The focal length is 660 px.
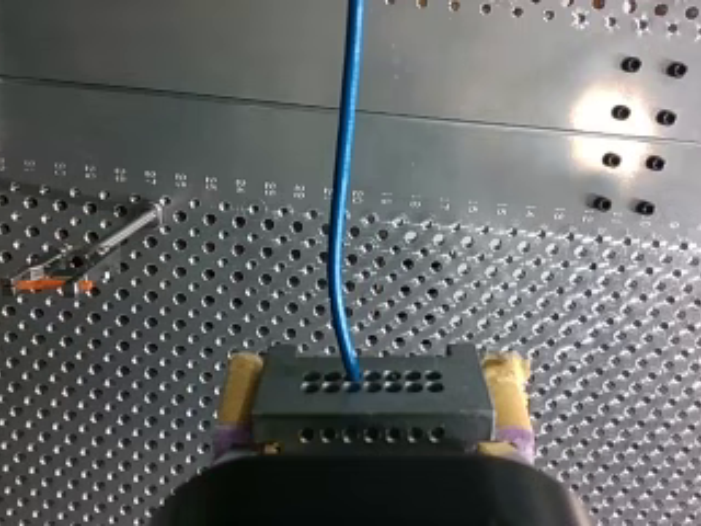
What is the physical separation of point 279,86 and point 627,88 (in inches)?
8.90

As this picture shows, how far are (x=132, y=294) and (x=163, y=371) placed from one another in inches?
2.44

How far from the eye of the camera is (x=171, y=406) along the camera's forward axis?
49.7cm

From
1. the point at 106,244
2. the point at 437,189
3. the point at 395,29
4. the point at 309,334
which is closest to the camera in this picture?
the point at 106,244

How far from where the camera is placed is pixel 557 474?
1.675 feet

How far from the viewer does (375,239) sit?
460 mm

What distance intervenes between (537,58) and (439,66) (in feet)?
0.207

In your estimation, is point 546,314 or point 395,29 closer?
point 395,29

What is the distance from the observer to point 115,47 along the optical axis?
0.427m

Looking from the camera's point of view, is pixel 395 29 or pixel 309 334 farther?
pixel 309 334

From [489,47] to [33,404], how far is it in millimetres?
412

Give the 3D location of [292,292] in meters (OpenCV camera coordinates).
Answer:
(-0.041, 0.021, 0.471)

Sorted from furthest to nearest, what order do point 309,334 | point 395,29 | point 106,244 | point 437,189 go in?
point 309,334 > point 437,189 > point 395,29 > point 106,244

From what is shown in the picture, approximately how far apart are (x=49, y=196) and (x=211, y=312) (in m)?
0.133

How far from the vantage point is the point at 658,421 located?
49.7 cm

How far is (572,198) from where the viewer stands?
1.475 ft

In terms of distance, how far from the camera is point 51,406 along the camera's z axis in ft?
1.631

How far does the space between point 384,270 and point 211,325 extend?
0.134 meters

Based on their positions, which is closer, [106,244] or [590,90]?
[106,244]

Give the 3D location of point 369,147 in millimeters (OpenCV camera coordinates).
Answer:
(12, -77, 442)

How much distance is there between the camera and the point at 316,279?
46.8 cm

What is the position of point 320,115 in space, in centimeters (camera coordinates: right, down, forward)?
(-1.9, -9.7, 43.7)

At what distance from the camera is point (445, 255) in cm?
46.2
